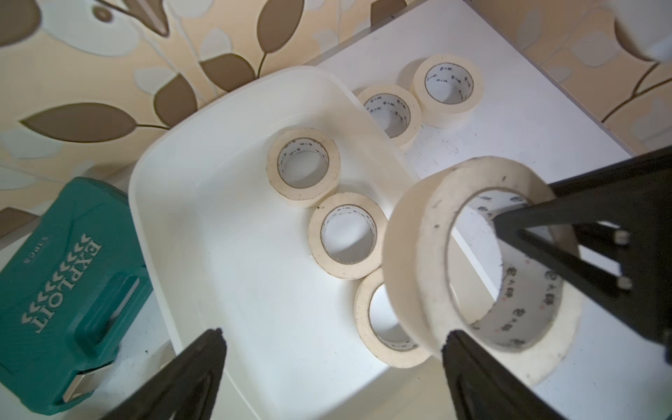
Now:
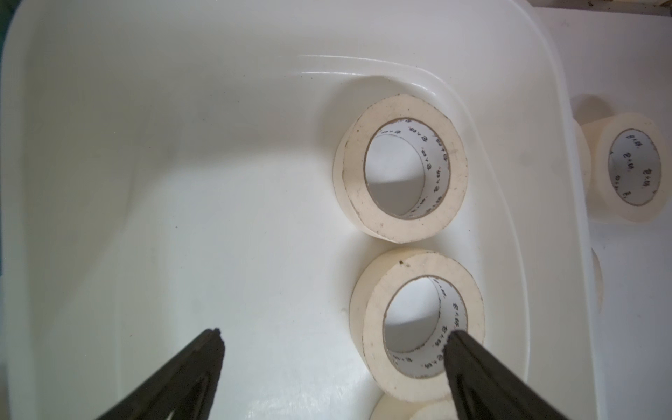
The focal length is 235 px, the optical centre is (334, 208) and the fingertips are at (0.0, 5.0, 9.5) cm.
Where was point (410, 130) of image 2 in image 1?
[301, 145]
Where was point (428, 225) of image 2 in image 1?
[326, 182]
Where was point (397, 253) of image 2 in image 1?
[317, 205]
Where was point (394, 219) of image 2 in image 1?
[305, 189]
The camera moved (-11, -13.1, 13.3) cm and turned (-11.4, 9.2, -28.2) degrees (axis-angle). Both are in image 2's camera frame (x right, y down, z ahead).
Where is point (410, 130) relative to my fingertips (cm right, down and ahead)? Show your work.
In image 1: (301, 145)
Lens distortion: small
Without the rotation = (301, 145) rotated by (11.4, -9.2, 28.2) degrees = (309, 72)
Parallax in x = 309 - 410 = -101 px
Pixels from centre = 309 - 334 = -25 px
Depth = (focal length × move right - pixels from centre × move ahead) / parallax = (235 × (-11) - (-25) × 13.3) / (-101) = (-2585 - (-332.5)) / (-101) = -2252.5 / (-101) = 22.3 cm
Right of the camera ≈ 7.2 cm
Down from the camera ≈ -7.0 cm
Offset = (right, down, depth) - fingertips = (7.2, -7.0, 22.3) - (0.0, 5.0, 9.5) = (7.2, -12.0, 12.8) cm
Between the fingers? no
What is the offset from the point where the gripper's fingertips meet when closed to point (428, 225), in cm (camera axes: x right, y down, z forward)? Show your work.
In image 1: (326, 182)
Lens distortion: small
Without the rotation = (326, 182) rotated by (11.4, -9.2, 28.2) degrees = (314, 124)
Parallax in x = 314 - 428 = -114 px
Pixels from centre = 314 - 334 = -20 px
Depth = (focal length × move right - pixels from centre × move ahead) / parallax = (235 × (-11) - (-20) × 13.3) / (-114) = (-2585 - (-266)) / (-114) = -2319 / (-114) = 20.3 cm
Right of the camera = (x - centre x) × depth / focal length = (428 - 334) × 20.3 / 235 = 8.1 cm
Down from the camera = (y - centre y) × depth / focal length = (225 - 208) × 20.3 / 235 = 1.5 cm
Offset = (right, down, depth) - fingertips = (8.1, 1.5, 20.3) - (0.0, 5.0, 9.5) = (8.1, -3.5, 10.8) cm
Between the fingers? no
